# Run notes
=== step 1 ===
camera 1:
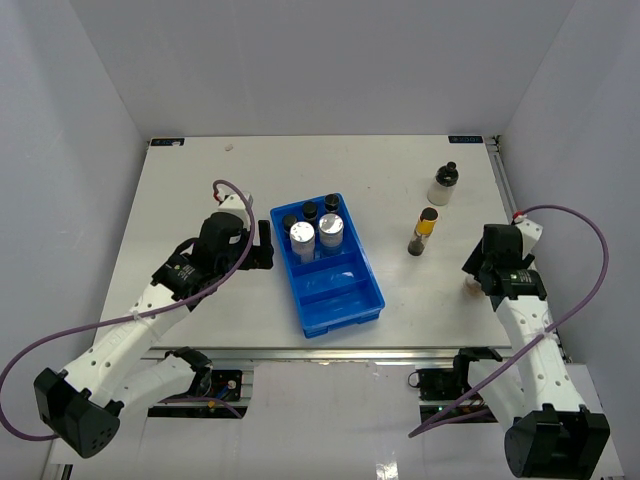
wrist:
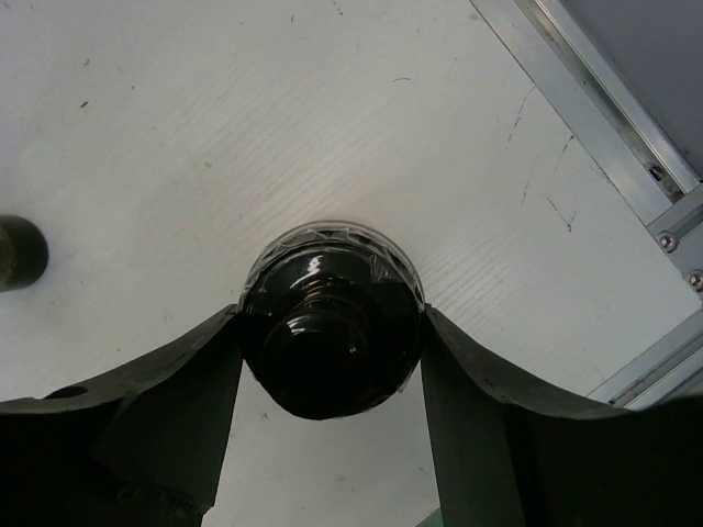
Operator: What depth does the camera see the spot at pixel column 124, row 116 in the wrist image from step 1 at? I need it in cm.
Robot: 23.0
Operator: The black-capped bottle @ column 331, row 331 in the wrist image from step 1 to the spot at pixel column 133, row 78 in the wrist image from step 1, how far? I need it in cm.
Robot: 20.1
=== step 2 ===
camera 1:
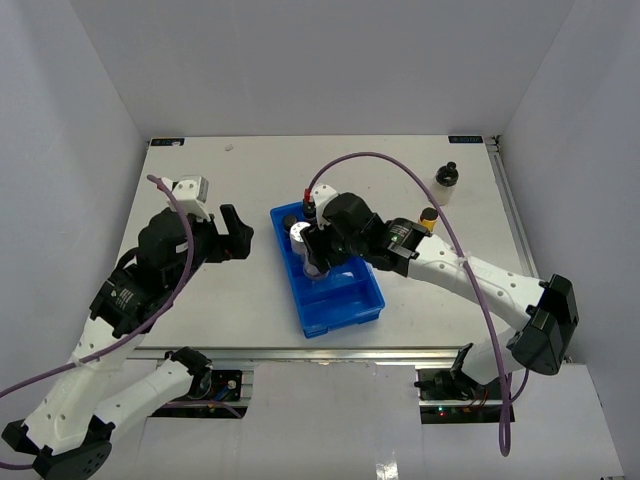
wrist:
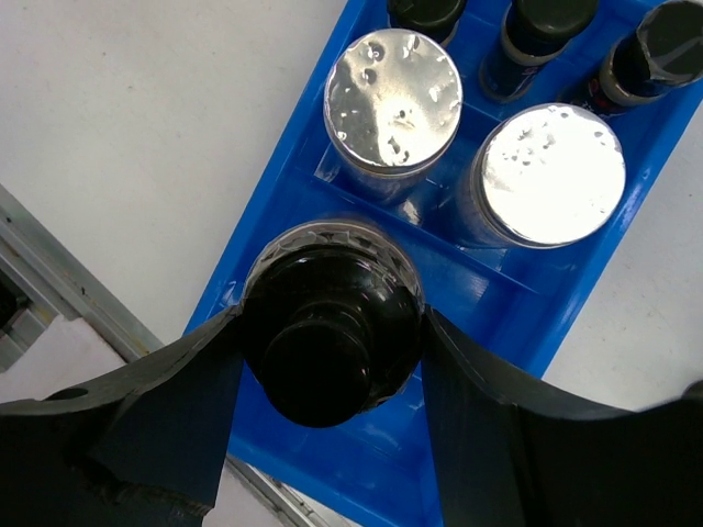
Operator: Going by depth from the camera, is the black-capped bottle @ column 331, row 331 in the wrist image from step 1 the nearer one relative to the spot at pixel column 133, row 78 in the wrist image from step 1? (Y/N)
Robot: Y
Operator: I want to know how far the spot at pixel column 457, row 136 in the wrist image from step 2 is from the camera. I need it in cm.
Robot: 31.7
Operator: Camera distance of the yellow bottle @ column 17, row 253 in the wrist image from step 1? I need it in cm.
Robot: 21.7
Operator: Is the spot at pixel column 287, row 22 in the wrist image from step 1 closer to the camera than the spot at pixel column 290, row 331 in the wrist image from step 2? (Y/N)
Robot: N
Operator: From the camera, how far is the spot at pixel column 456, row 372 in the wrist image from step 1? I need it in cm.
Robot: 9.7
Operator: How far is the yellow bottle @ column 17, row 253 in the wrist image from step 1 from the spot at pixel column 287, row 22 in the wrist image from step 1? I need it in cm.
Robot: 18.3
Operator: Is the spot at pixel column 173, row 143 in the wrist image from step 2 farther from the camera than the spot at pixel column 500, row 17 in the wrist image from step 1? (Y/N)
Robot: Y
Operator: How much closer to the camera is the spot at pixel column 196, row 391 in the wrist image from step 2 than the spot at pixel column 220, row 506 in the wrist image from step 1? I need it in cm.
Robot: 14.9
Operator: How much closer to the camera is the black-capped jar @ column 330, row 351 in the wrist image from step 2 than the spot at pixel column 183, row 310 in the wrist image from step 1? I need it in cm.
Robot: 13.7
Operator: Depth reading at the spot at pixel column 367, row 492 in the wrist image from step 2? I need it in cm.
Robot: 28.1
